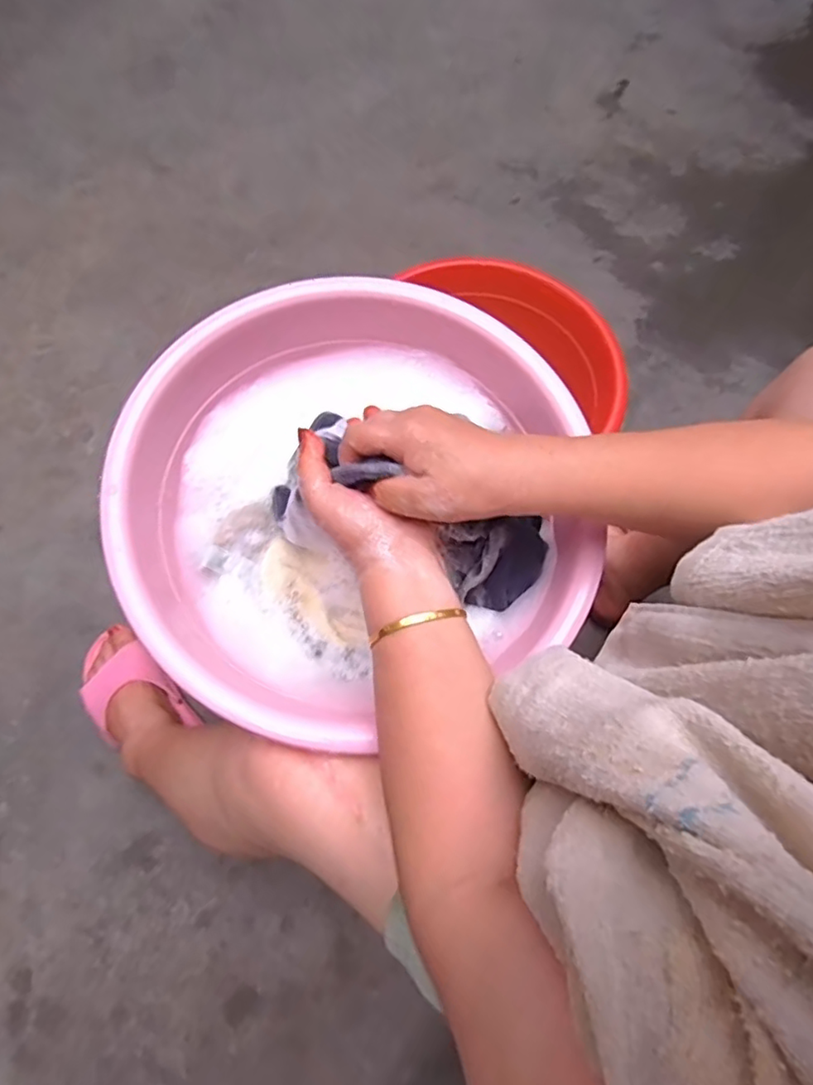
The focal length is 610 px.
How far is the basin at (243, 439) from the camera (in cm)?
47.6
